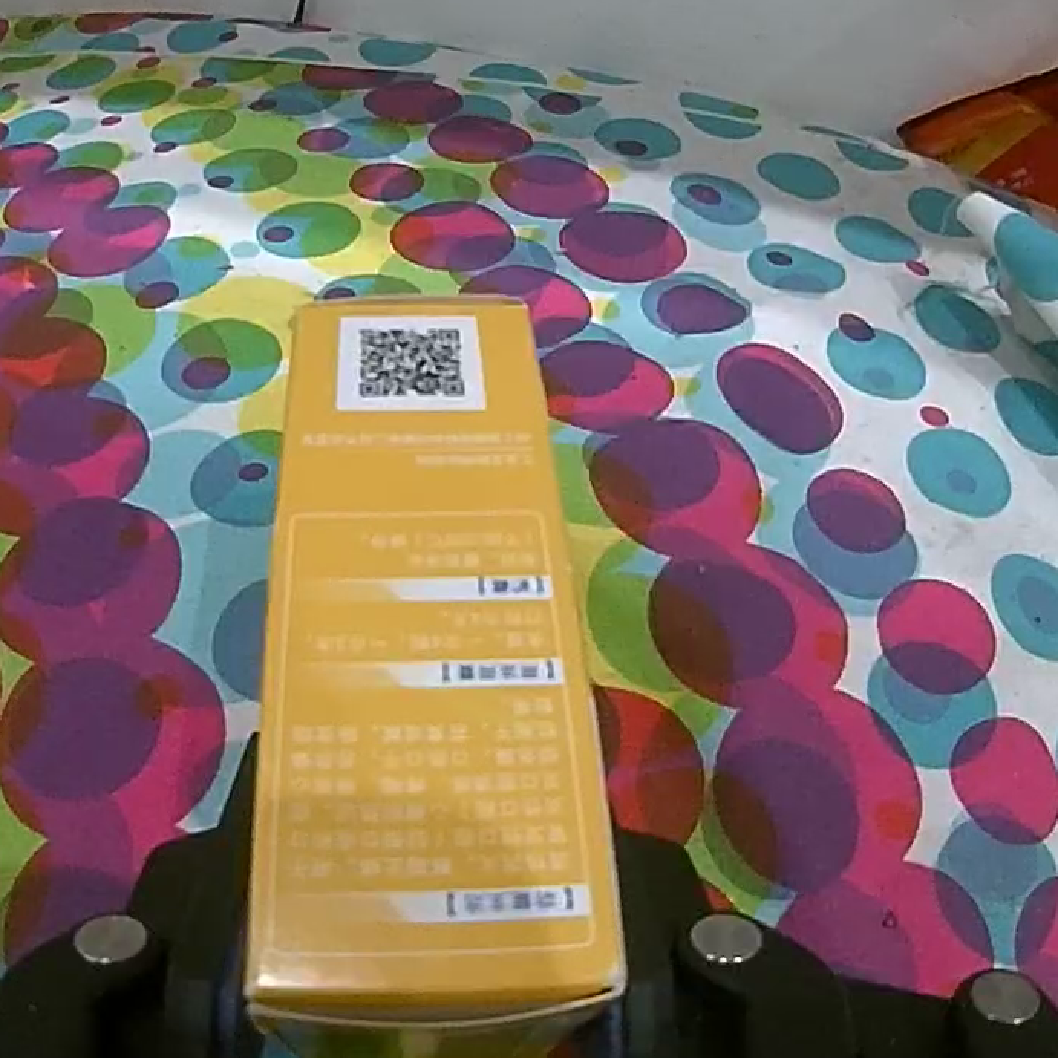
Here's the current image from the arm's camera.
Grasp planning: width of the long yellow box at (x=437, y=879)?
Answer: 2.9 centimetres
